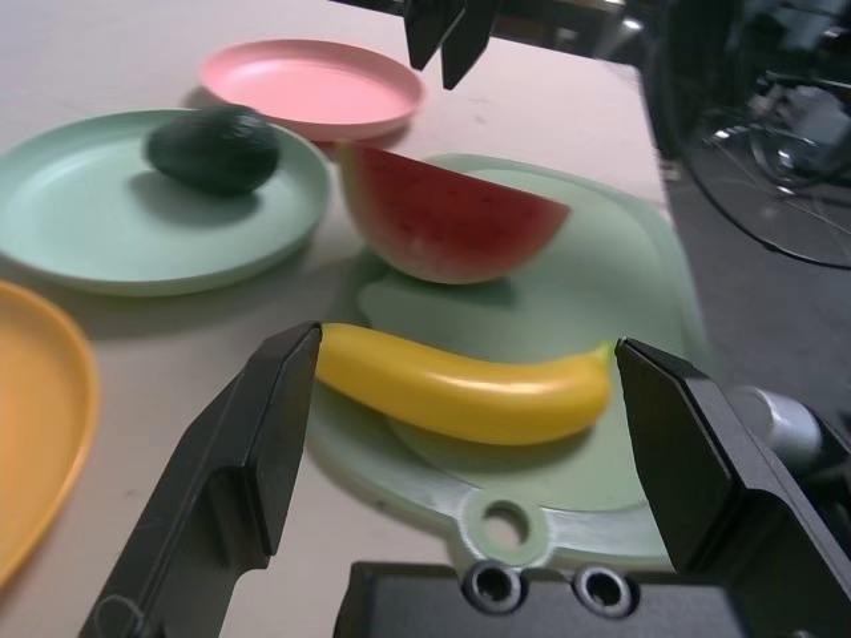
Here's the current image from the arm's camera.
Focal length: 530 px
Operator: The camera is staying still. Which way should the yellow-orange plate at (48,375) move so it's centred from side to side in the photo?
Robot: right
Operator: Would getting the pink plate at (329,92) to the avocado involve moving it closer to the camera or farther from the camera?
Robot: closer
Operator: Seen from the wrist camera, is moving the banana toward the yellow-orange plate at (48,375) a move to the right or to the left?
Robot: left
